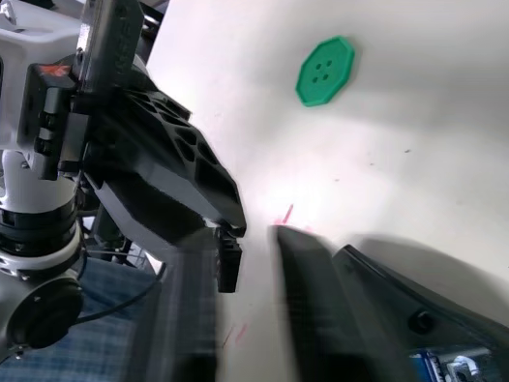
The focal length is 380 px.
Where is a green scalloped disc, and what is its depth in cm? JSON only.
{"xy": [324, 71], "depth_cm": 24.6}
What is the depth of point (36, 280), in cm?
29.4
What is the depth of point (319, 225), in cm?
22.4
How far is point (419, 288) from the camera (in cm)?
15.0
